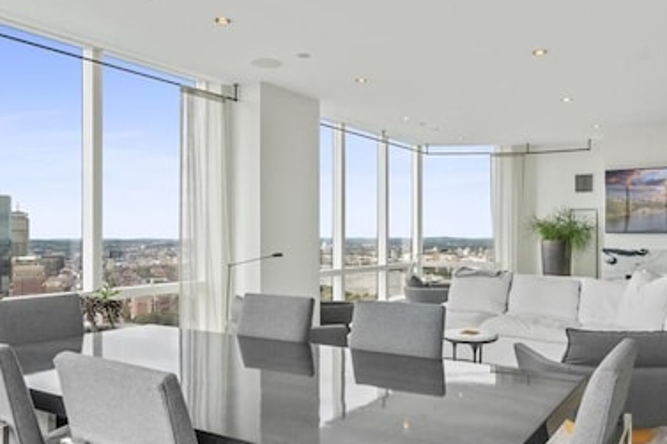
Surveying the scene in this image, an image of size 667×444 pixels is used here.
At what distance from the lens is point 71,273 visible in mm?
5119

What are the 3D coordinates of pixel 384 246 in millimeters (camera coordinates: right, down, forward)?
(820, 390, 9188)

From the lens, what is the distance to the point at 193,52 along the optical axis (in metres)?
5.28

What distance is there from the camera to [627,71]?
5320 mm

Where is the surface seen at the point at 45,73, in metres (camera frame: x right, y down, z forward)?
(-2.23, -1.16, 5.01)

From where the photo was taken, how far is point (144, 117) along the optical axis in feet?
18.9

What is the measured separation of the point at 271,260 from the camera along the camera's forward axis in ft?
20.7

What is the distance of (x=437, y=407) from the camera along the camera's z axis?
1709 mm

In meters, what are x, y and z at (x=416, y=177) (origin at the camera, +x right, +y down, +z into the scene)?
(1.45, -0.76, 10.14)

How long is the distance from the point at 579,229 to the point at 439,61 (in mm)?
5384

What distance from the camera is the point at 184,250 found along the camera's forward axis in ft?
19.2

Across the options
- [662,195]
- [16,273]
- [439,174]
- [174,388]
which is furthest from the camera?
[439,174]

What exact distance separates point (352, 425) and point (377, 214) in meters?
7.64

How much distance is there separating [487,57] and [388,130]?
3684 millimetres

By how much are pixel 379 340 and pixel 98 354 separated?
3.87 feet

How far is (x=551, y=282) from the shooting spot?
19.0 ft

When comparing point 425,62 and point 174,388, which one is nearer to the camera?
point 174,388

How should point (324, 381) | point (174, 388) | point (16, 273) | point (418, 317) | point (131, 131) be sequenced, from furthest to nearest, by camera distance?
point (131, 131)
point (16, 273)
point (418, 317)
point (324, 381)
point (174, 388)

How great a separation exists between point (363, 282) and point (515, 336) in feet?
13.0

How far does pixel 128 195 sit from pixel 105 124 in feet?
2.09

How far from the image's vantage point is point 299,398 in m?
1.86

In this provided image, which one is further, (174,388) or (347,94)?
(347,94)

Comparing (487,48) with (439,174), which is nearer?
(487,48)
